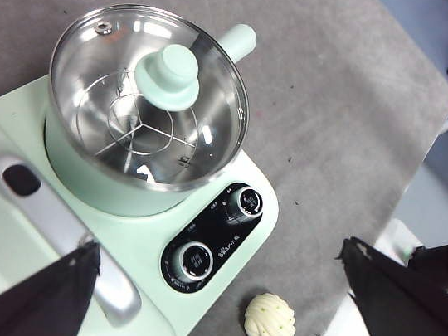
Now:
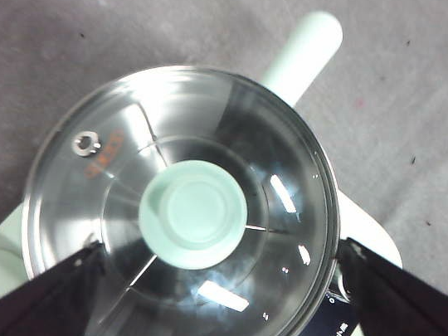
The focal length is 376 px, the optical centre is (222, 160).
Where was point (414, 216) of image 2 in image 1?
[288, 196]
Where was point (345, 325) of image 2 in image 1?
[237, 237]
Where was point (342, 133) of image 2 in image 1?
hidden
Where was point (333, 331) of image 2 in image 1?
[229, 238]
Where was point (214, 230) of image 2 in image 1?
[187, 75]
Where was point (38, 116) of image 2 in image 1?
[16, 55]
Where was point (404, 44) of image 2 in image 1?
[289, 86]
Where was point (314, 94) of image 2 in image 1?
hidden
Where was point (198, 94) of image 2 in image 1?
[172, 33]
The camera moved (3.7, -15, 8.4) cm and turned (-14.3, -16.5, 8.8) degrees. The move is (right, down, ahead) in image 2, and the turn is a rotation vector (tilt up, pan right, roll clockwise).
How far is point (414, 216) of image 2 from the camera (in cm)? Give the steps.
In image 1: (288, 196)
Lens distortion: small
Without the rotation = (288, 196) rotated by (14.3, 16.5, -8.8) degrees = (409, 79)
Disparity in y = 79 − 216 = -137 px
Pixels from centre = 79 − 160 = -81 px
Depth = (focal length × move down − pixels from centre × move ahead) ÷ disparity = (376 × (-15) − (-81) × 8.4) ÷ (-137) = (-5640 − (-680.4)) ÷ (-137) = -4959.6 ÷ (-137) = 36.2 cm
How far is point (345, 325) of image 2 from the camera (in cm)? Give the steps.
In image 1: (237, 237)
Lens distortion: small
Without the rotation = (237, 237) rotated by (14.3, 16.5, -8.8) degrees = (354, 132)
Disparity in y = 132 − 325 = -193 px
Pixels from centre = 132 − 160 = -28 px
Depth = (focal length × move down − pixels from centre × move ahead) ÷ disparity = (376 × (-15) − (-28) × 8.4) ÷ (-193) = (-5640 − (-235.2)) ÷ (-193) = -5404.8 ÷ (-193) = 28.0 cm
